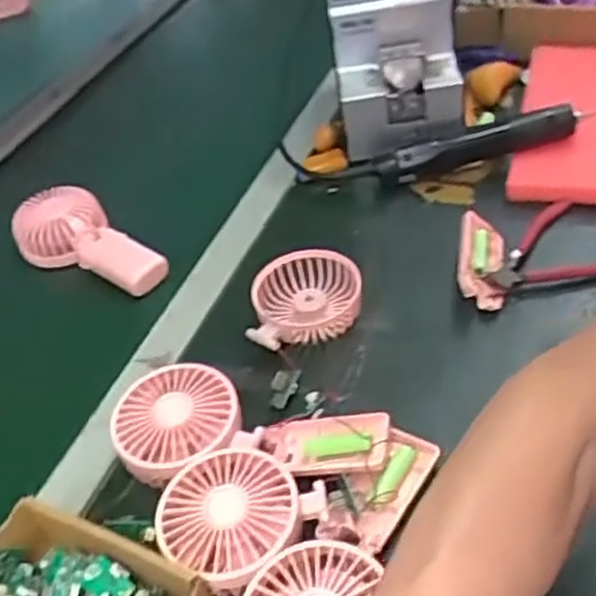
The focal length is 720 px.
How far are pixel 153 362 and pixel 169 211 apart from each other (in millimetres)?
656

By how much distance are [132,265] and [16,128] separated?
35.1 centimetres

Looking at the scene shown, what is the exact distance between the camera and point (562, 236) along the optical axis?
62.5 centimetres

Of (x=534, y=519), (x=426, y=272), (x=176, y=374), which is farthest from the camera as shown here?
(x=426, y=272)

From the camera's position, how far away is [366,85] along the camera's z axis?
69.7 centimetres

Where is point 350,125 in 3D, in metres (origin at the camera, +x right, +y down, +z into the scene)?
(0.052, -0.170, 0.710)

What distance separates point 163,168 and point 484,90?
1.896 feet

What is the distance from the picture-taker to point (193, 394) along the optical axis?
523mm

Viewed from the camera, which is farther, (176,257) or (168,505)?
(176,257)

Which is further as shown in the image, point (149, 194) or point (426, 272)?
point (149, 194)

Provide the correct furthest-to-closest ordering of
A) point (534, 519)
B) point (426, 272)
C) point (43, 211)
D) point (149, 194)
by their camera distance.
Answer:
1. point (149, 194)
2. point (43, 211)
3. point (426, 272)
4. point (534, 519)

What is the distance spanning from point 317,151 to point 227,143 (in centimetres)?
47.9

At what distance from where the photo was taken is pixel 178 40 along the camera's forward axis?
40.84 inches

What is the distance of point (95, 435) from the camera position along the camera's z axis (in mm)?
564

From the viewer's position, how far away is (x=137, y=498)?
1.678 feet

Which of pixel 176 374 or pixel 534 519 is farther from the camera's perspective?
pixel 176 374

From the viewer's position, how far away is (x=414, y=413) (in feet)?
1.868

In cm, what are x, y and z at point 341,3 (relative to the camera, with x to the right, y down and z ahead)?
(4.2, -28.2, 68.8)

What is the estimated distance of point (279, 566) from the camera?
428 millimetres

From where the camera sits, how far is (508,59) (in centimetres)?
79.1

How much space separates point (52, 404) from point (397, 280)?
0.402 meters

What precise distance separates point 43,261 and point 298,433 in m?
0.344

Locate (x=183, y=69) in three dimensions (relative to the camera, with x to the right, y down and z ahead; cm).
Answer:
(-16.9, -33.8, 107.3)
